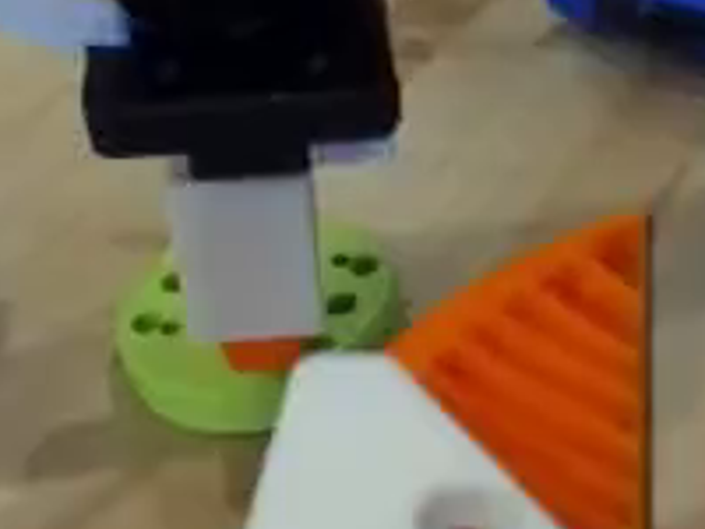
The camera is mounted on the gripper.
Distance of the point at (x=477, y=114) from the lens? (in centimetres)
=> About 52.3 centimetres.
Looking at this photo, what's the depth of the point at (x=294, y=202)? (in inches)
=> About 12.3 inches.
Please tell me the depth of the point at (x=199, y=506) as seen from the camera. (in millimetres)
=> About 388 millimetres.
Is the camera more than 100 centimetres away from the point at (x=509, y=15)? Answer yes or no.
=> No.
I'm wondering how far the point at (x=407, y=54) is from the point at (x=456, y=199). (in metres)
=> About 0.112 metres.
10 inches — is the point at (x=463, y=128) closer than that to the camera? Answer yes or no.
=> No.
